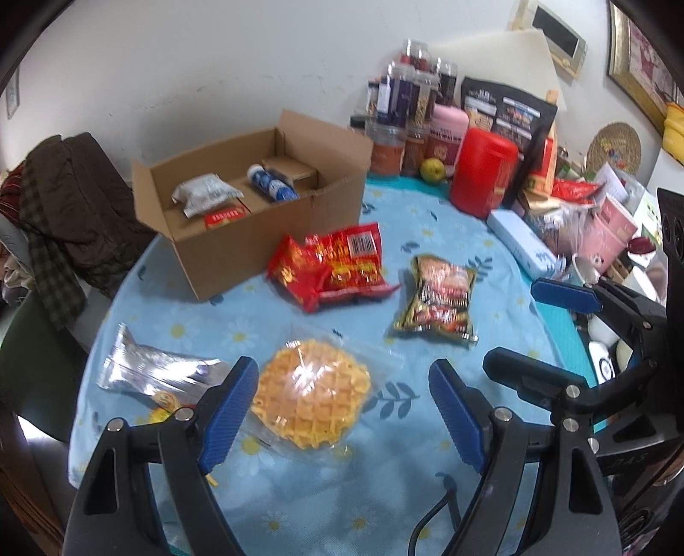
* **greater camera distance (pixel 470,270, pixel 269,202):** Pixel 269,202
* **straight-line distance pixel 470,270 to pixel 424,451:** 19.9 cm
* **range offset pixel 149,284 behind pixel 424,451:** 7.4 cm
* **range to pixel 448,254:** 33.1 cm
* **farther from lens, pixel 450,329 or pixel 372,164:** Pixel 372,164
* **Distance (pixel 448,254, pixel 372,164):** 23.9 cm
